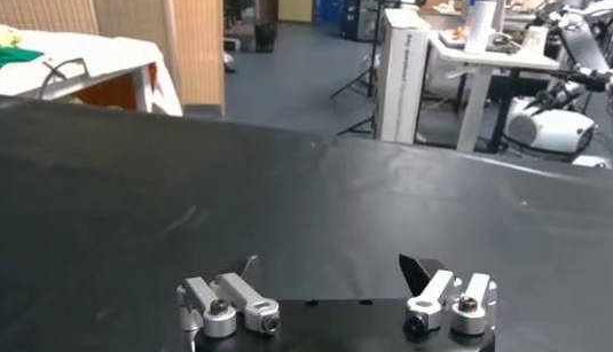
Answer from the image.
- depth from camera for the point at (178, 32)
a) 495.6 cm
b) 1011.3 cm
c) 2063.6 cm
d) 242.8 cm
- d
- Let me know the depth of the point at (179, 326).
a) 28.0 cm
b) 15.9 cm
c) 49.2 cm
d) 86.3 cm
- a
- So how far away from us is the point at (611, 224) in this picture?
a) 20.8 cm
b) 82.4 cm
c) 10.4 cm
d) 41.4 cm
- d
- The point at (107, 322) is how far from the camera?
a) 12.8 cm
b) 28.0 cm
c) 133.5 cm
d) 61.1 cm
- b
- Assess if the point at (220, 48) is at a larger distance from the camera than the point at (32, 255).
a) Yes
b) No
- a
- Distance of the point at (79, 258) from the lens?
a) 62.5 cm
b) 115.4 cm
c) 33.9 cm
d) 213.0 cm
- c
